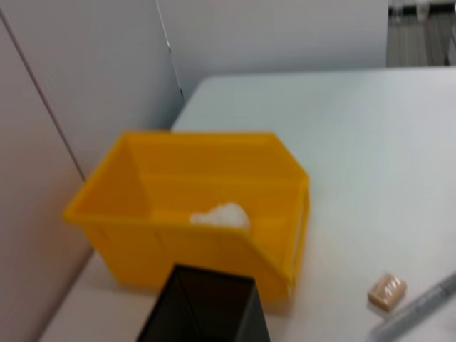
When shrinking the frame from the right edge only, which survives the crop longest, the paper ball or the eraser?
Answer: the paper ball
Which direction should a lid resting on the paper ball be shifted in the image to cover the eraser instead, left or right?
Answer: right
